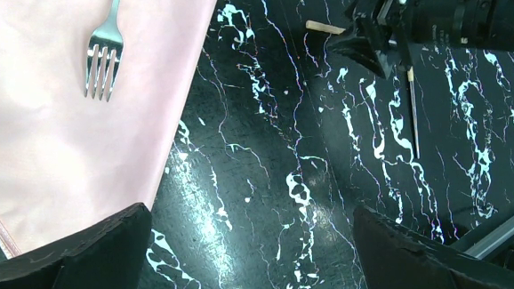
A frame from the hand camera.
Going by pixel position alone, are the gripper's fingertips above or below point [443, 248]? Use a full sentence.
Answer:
In the frame, the gripper's fingertips are above point [443, 248].
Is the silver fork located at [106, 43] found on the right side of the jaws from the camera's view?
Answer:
nope
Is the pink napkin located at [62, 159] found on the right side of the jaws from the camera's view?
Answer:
nope
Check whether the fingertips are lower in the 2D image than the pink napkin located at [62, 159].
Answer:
Yep.
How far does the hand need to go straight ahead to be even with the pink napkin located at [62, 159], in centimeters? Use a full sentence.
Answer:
The forward offset of the pink napkin located at [62, 159] from the gripper's fingertips along the gripper's axis is 11.5 cm.
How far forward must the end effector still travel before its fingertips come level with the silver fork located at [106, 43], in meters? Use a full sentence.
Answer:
The approach depth from the fingertips to the silver fork located at [106, 43] is about 0.194 m.
